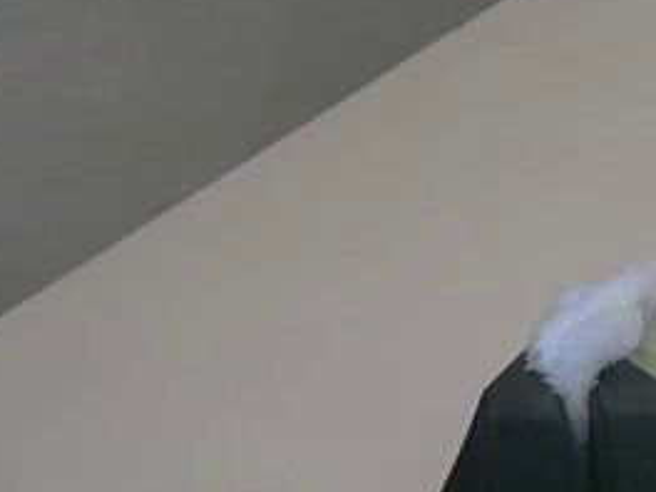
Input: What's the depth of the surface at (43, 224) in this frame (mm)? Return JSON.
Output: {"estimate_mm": 959}
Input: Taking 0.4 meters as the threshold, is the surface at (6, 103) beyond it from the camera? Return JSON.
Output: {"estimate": true}
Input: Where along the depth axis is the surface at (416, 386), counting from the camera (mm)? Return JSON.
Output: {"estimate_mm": 481}
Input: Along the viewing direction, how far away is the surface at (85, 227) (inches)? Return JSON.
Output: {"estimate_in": 38.4}
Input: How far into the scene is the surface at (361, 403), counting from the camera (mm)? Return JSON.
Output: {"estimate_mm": 489}
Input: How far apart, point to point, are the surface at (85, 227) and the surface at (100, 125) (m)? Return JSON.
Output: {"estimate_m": 0.102}
